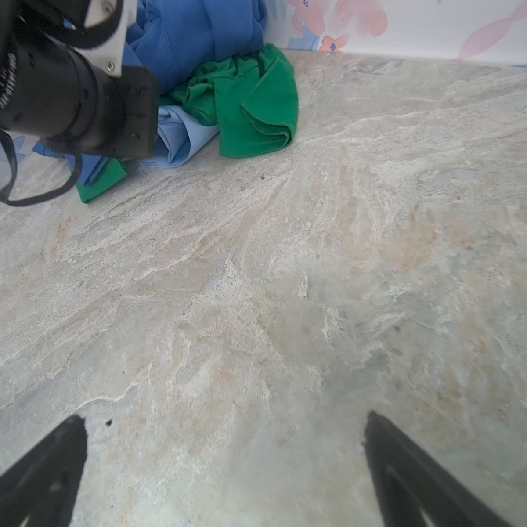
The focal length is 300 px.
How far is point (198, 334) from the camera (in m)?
0.279
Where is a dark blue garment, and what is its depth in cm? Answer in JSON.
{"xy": [185, 34], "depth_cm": 35.3}
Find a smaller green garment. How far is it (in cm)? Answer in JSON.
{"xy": [240, 92], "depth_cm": 33.6}
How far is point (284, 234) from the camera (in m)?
0.303
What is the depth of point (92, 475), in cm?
24.6
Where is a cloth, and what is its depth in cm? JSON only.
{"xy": [182, 134], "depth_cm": 35.6}
